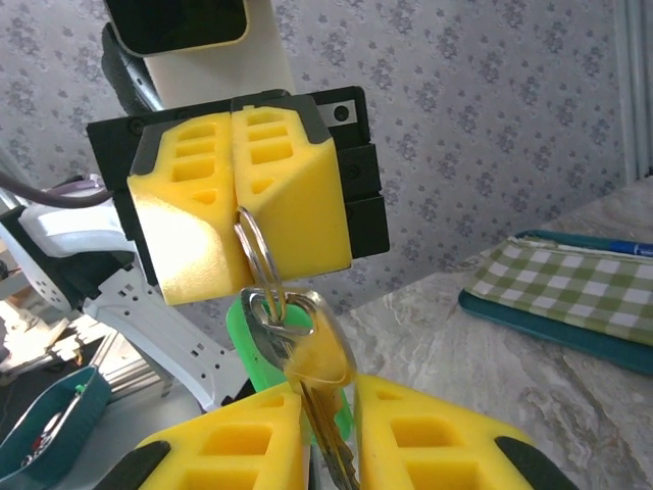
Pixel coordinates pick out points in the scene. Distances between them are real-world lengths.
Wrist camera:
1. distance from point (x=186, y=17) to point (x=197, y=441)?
13.0 centimetres.
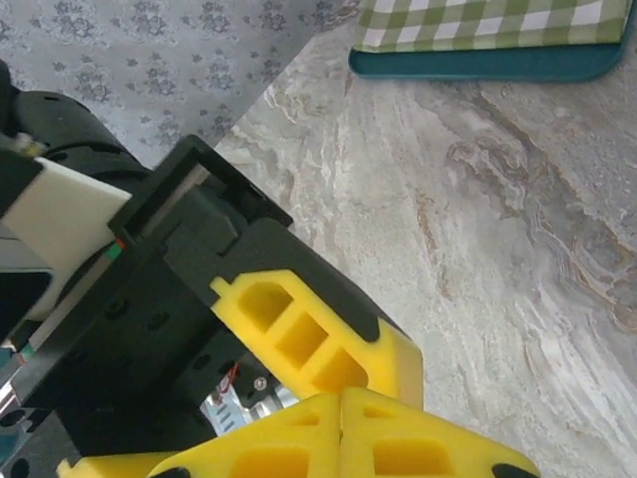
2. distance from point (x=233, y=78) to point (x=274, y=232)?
66.3 centimetres.
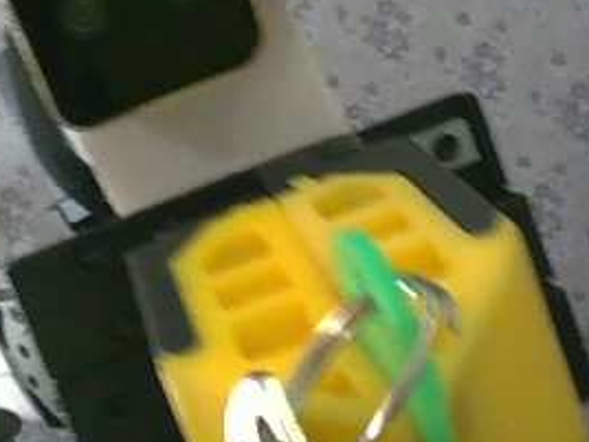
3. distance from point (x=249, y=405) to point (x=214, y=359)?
1.6 centimetres.
